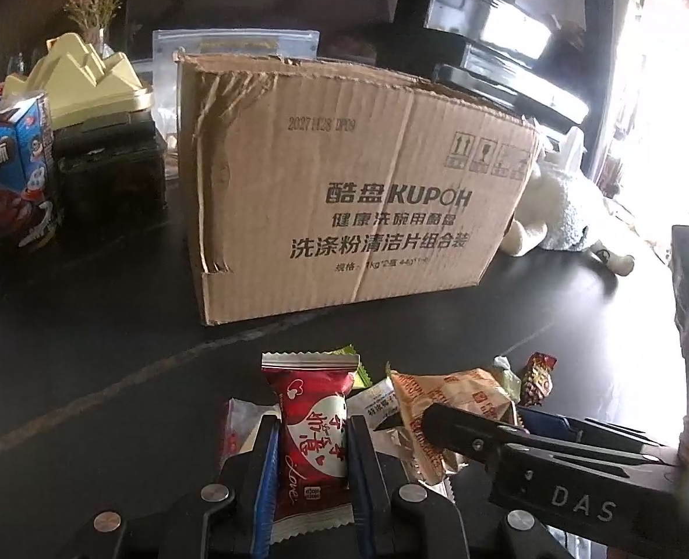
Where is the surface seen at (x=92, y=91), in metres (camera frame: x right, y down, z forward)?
(-0.258, -0.218, 0.276)

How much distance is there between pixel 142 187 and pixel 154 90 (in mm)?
153

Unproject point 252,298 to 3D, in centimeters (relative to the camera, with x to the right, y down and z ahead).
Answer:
(-5.4, 1.0, 20.7)

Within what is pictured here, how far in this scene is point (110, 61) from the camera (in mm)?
289

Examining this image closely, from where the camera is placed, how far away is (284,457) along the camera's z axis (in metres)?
0.097

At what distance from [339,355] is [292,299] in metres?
0.099

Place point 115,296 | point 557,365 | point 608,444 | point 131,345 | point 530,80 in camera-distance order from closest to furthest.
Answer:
point 608,444, point 131,345, point 115,296, point 557,365, point 530,80

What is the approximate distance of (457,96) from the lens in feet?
0.947

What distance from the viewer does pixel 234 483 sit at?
7.4cm

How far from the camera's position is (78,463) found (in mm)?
125

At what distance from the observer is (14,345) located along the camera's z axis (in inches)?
6.38

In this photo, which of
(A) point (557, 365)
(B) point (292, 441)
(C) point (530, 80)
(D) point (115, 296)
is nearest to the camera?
(B) point (292, 441)

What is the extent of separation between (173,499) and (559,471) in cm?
15.9

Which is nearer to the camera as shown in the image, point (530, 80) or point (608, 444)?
point (608, 444)

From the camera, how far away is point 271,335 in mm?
220

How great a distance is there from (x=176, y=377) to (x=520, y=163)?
0.262 metres

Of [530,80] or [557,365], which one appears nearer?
[557,365]

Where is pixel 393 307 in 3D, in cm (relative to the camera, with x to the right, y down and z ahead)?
(3.6, 2.0, 26.4)

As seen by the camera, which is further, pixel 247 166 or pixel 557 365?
pixel 557 365

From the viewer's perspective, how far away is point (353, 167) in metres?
0.177

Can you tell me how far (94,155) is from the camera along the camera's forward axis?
247 millimetres

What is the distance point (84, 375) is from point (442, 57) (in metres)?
1.644

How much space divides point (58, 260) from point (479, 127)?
0.326 meters
